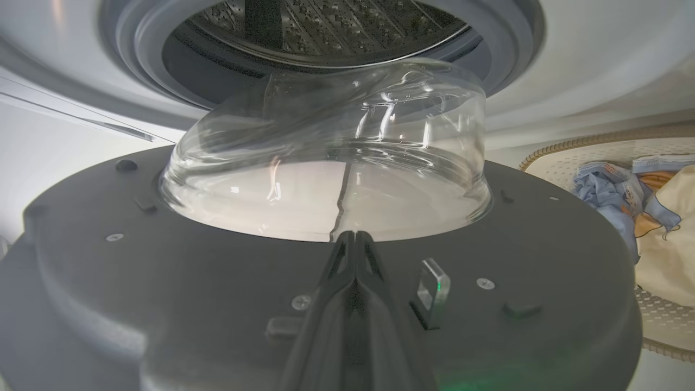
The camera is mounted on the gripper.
Prompt: Depth check: which is nearer the camera, point (625, 210) or point (564, 173)?
Response: point (625, 210)

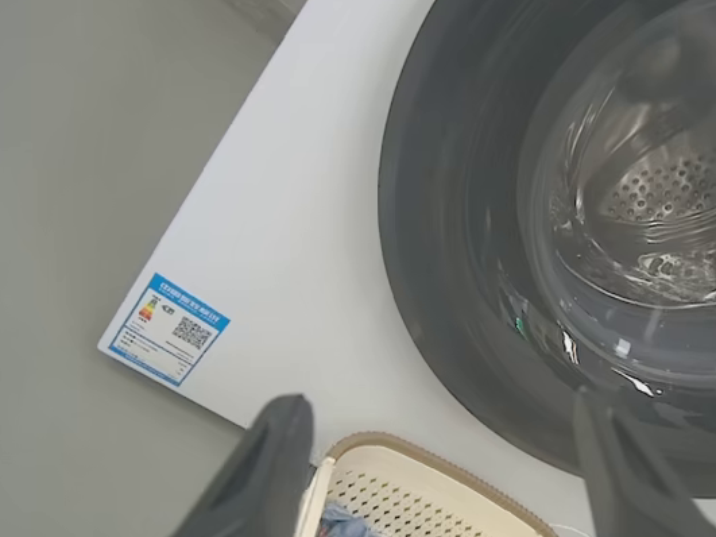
Prompt: Depth check: which is nearer the camera, the door at (464, 158) or the basket at (464, 501)?
Response: door

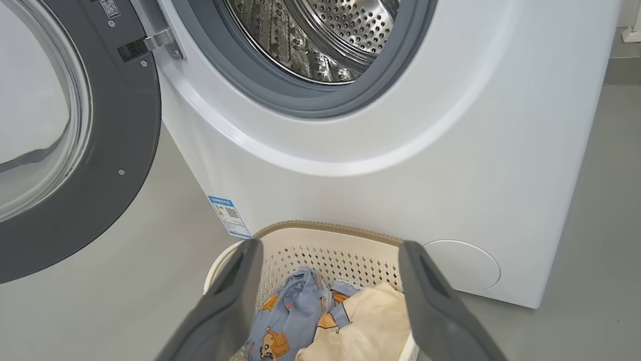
Prompt: Depth check: which is nearer the camera, the basket at (348, 257) or point (460, 217)?
Response: point (460, 217)

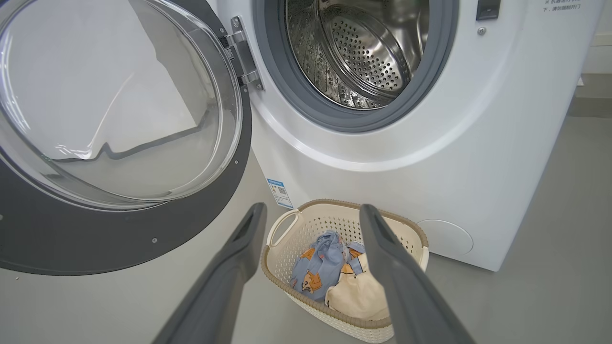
Prompt: Depth check: which is nearer the camera, the basket at (334, 204) or point (508, 57)?
Response: point (508, 57)

